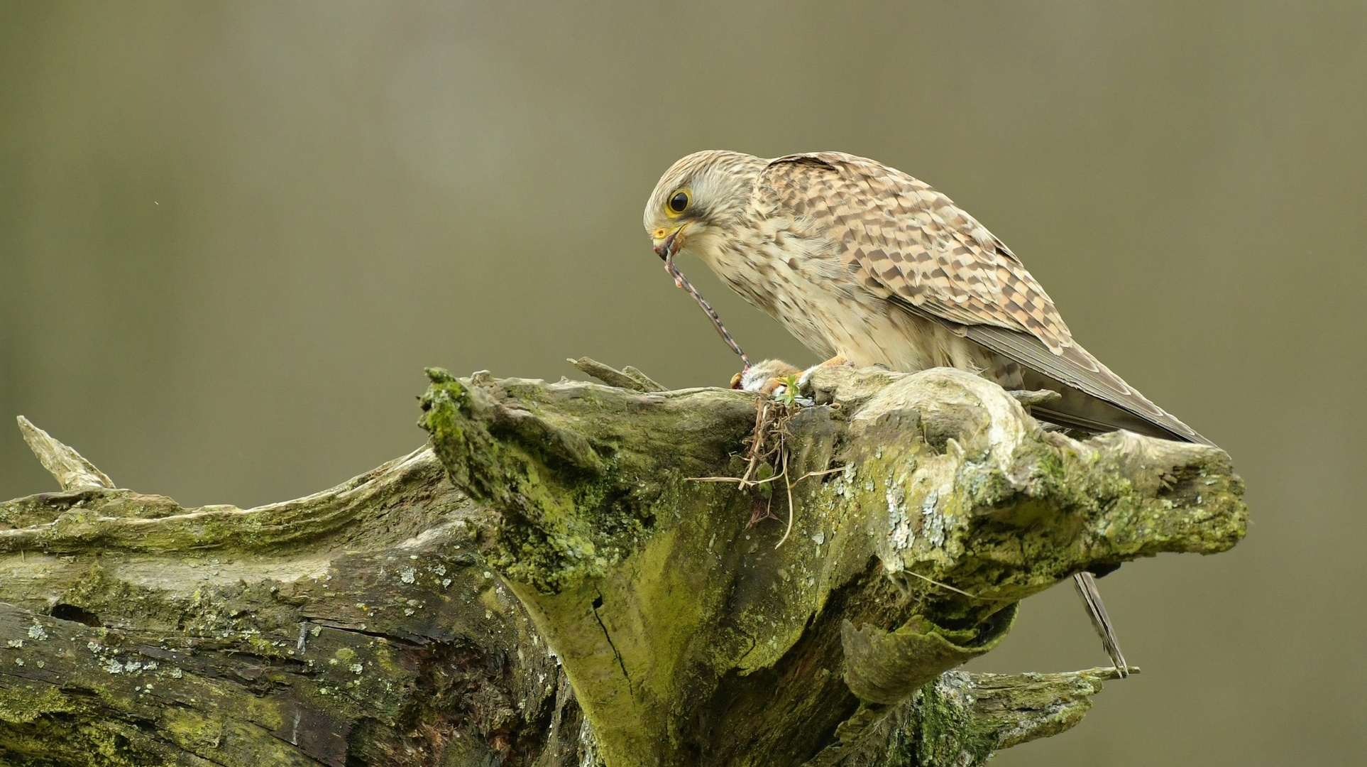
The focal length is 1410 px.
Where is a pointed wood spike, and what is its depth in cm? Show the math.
Location: (62, 459)
Endpoints: (19, 427), (112, 488)
Apparent size = √((112 − 19)² + (488 − 427)²) = 111 px
Physical size ≈ 5.5 cm
Distance from the camera = focal length × physical size / apparent size = 1410 × 5.5 / 111 = 69.9 cm
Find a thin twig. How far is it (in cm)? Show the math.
Location: (763, 481)
Endpoints: (685, 479), (844, 469)
Apparent size = √((844 − 685)² + (479 − 469)²) = 159 px
Physical size ≈ 6.4 cm
Distance from the camera = focal length × physical size / apparent size = 1410 × 6.4 / 159 = 56.8 cm
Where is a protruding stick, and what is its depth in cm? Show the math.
Location: (1101, 620)
Endpoints: (1080, 573), (1126, 675)
Apparent size = √((1126 − 1080)² + (675 − 573)²) = 112 px
Physical size ≈ 5.5 cm
Distance from the camera = focal length × physical size / apparent size = 1410 × 5.5 / 112 = 69.2 cm
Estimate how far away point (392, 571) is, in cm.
60.8
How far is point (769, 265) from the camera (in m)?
0.845
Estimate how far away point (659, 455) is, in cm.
56.3
